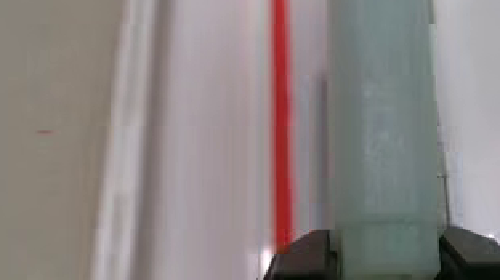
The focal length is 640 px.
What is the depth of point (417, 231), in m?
0.085
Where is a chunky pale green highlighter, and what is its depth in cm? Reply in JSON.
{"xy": [382, 92], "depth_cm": 9.0}
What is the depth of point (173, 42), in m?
0.170
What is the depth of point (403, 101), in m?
0.090
